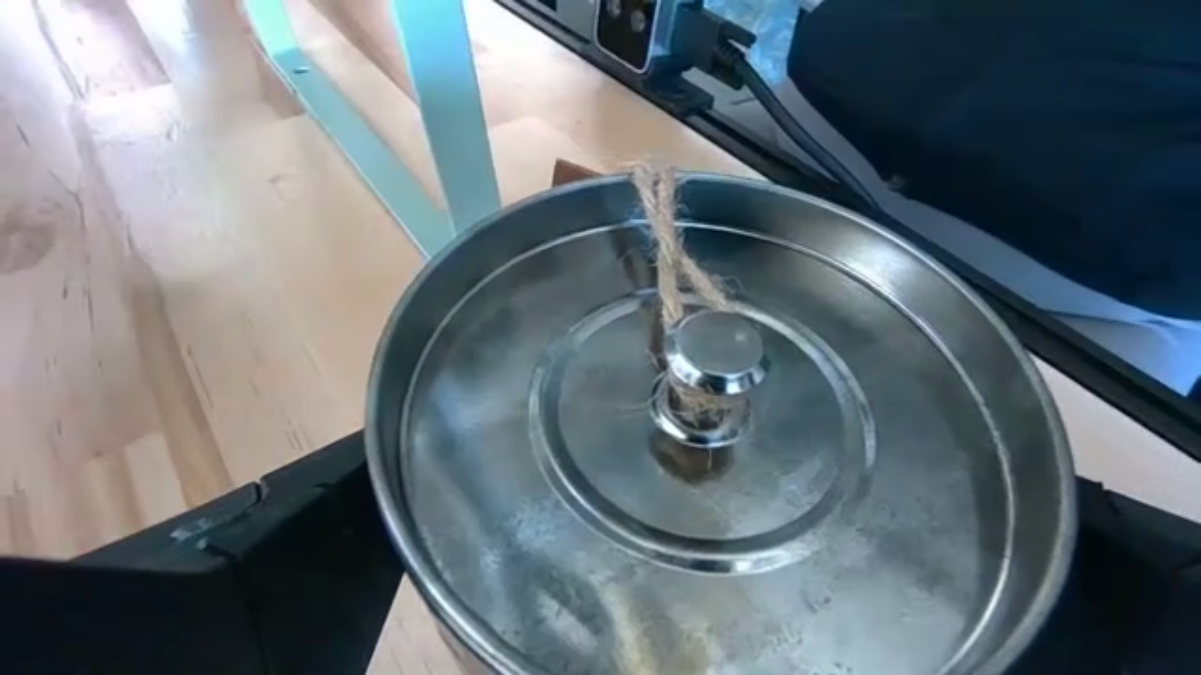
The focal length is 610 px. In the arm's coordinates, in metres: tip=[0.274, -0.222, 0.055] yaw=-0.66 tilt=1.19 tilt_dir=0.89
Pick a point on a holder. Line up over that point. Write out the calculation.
Holder: pixel (714, 396)
Going straight down, the gripper lands at: (660, 448)
Gap right in the picture ≈ 0.004 m
Gap up in the picture ≈ -0.013 m, ignoring height (the point only appears above the landing spot because of the viewpoint)
Picture right, in the arm's axes = (cos(yaw), sin(yaw)) = (cos(-0.66), sin(-0.66)) = (0.790, -0.613)
Picture up, in the arm's axes = (-sin(yaw), cos(yaw)) = (0.613, 0.790)
Move = gap right × picture right + gap up × picture up = 0.004 × (0.790, -0.613) + (-0.013) × (0.613, 0.790) = (-0.005, -0.013) m
New position = tip + move = (0.274, -0.222) + (-0.005, -0.013) = (0.269, -0.235) m
Length of the move = √((-0.005)² + (-0.013)²) = 0.014 m
Already lined up (within 0.02 m)? 0.014 < 0.02, so yes
